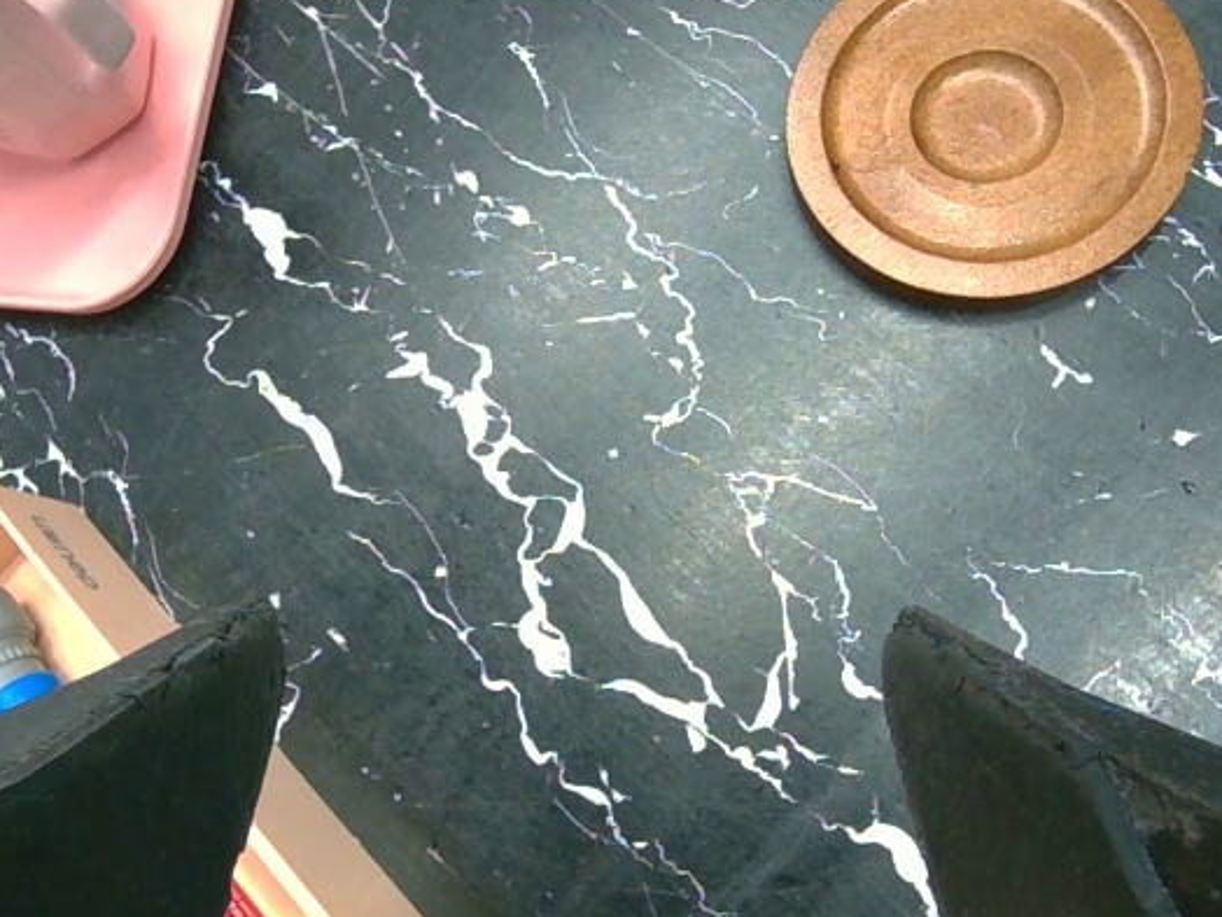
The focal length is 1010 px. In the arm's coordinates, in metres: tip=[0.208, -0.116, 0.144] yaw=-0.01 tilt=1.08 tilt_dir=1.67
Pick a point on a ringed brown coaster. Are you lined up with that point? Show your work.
Ringed brown coaster: at (994, 117)
Where the gripper would land if lowered straight down: (675, 653)
Offset right in the image ≈ 0.092 m
Offset up in the image ≈ 0.147 m
Image right, in the arm's axes = (cos(yaw), sin(yaw)) = (cos(-0.01), sin(-0.01)) = (1.000, -0.010)
Image up, in the arm's axes = (-sin(yaw), cos(yaw)) = (0.010, 1.000)
Move = offset right × image right + offset up × image up = 0.092 × (1.000, -0.010) + 0.147 × (0.010, 1.000) = (0.093, 0.146) m
New position = tip + move = (0.208, -0.116) + (0.093, 0.146) = (0.301, 0.030) m
Distance to move = √(0.093² + 0.146²) = 0.173 m
Lined up (within 0.02 m)? 0.173 ≥ 0.02, so no
